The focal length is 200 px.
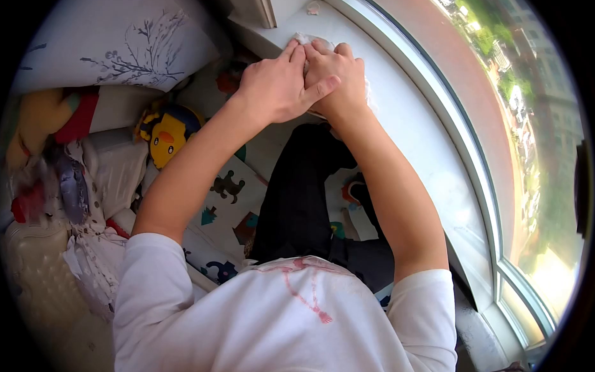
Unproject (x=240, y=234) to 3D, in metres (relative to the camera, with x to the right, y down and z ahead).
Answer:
(-0.324, 0.278, 1.059)

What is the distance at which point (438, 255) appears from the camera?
0.664 ft

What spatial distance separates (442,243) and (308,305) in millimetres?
200

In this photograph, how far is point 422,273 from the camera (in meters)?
0.18

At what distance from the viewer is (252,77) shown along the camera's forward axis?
0.21 metres

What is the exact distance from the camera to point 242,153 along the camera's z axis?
36.39 inches

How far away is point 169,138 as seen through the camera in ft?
2.25

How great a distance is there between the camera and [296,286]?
23.7 centimetres

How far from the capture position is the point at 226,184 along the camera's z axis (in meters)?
0.97

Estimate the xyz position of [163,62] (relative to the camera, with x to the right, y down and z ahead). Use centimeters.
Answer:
(-22.3, -21.1, 21.8)

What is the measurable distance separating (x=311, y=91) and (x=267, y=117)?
6.3cm

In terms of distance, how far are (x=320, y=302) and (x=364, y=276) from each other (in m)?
0.31

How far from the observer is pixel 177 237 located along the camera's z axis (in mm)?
224

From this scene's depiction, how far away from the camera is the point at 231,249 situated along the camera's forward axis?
1102 mm

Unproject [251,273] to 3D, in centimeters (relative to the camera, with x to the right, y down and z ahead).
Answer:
(-6.7, 12.9, 26.1)
